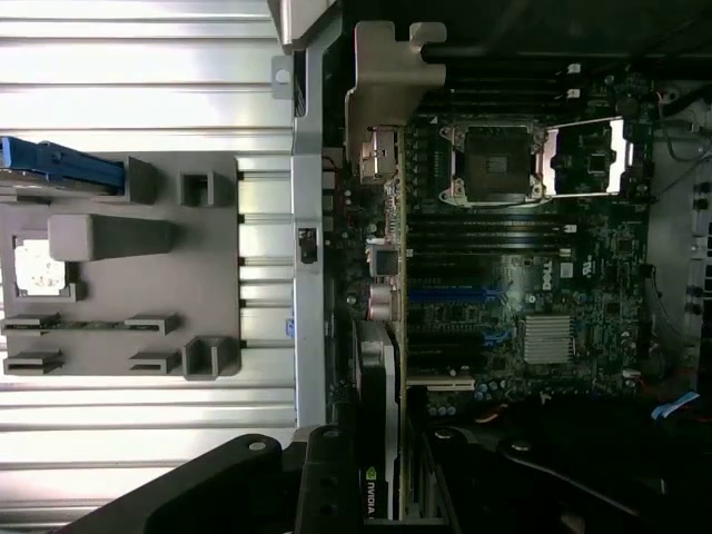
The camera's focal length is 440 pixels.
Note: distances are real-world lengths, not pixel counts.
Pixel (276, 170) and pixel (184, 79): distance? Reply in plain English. They're about 116 millimetres apart.
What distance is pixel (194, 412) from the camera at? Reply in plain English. 426 millimetres, roughly.
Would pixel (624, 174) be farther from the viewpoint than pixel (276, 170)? No.
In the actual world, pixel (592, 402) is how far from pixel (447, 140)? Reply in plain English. I get 272 millimetres.
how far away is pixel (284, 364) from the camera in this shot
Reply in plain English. It's 421 millimetres away.
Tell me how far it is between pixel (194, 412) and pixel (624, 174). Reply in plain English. They're about 435 millimetres apart.
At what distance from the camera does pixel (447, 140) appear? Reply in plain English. Roughly 385 millimetres.
